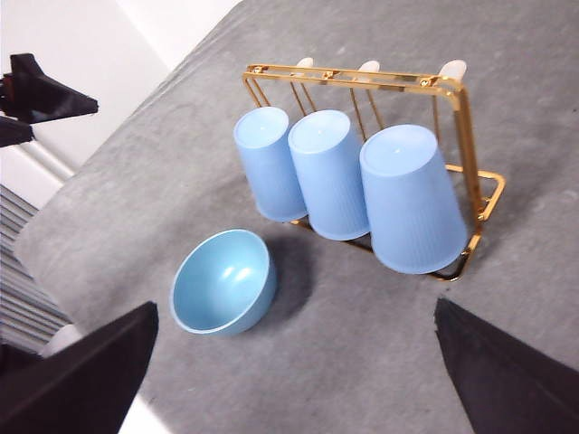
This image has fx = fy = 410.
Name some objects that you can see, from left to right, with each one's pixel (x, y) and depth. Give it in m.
- light blue bowl: [226, 284], 0.471 m
- light blue cup: [260, 136], 0.384 m
- light blue cup: [325, 146], 0.335 m
- light blue cup: [417, 224], 0.310 m
- gold metal cup rack: [451, 89], 0.279 m

